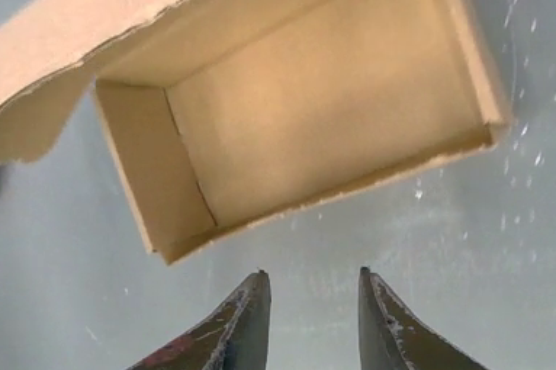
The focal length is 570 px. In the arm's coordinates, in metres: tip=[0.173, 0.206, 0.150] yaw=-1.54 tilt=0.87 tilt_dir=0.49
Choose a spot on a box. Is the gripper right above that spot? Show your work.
Box: at (301, 103)
Going straight down, the gripper lands at: (451, 221)
Gap right in the picture ≈ -0.079 m
Gap up in the picture ≈ 0.056 m
Picture right, in the arm's axes = (cos(yaw), sin(yaw)) = (cos(-1.54), sin(-1.54)) = (0.031, -1.000)
Picture up, in the arm's axes = (-sin(yaw), cos(yaw)) = (1.000, 0.031)
Move = gap right × picture right + gap up × picture up = -0.079 × (0.031, -1.000) + 0.056 × (1.000, 0.031) = (0.054, 0.081) m
Goal = tip + move = (0.173, 0.206) + (0.054, 0.081) = (0.227, 0.287) m
Length of the move = √(0.054² + 0.081²) = 0.097 m
Lined up (within 0.02 m)? 0.097 ≥ 0.02, so no
